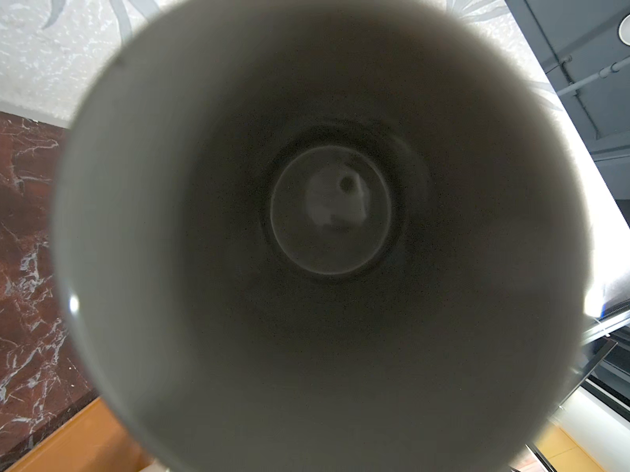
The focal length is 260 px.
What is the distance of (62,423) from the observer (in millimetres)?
258

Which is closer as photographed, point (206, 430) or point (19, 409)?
point (206, 430)

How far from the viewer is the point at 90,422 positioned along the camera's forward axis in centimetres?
27.8

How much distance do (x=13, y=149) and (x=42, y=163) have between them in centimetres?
3.5

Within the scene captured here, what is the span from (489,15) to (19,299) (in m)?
1.028

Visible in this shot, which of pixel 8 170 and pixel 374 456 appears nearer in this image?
pixel 374 456

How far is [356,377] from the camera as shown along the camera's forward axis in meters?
0.080

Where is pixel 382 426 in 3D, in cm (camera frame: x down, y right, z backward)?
(4.2, 1.6, -6.3)

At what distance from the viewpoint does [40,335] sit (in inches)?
10.94

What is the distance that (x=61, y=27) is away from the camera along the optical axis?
0.371 m

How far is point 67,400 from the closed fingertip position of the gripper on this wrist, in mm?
340

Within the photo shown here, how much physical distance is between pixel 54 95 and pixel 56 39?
0.108m

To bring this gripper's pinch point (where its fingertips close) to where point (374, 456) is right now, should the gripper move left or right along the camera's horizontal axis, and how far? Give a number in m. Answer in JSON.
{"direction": "right", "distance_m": 0.020}

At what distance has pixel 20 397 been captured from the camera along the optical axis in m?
0.240

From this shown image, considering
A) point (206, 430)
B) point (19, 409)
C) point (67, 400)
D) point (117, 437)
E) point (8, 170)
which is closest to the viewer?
point (206, 430)

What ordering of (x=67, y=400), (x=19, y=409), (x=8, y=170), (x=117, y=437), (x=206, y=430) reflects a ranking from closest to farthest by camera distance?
(x=206, y=430), (x=19, y=409), (x=67, y=400), (x=117, y=437), (x=8, y=170)

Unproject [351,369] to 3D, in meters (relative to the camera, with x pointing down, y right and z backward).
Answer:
(0.039, 0.011, -0.084)

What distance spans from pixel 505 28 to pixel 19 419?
3.513 feet

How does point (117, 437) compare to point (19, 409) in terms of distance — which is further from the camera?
point (117, 437)

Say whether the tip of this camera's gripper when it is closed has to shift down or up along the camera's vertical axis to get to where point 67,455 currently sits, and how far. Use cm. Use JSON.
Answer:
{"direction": "down", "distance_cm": 15.5}

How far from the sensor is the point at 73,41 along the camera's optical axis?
397 millimetres

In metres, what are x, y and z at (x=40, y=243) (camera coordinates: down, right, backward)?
(0.010, -0.363, -0.325)

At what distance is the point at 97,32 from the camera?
1.351ft

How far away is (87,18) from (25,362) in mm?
461

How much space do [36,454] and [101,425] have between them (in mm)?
61

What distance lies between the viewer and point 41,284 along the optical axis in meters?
0.304

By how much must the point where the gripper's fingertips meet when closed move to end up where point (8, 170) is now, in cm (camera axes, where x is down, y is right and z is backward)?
(-13.5, -41.3, -23.9)
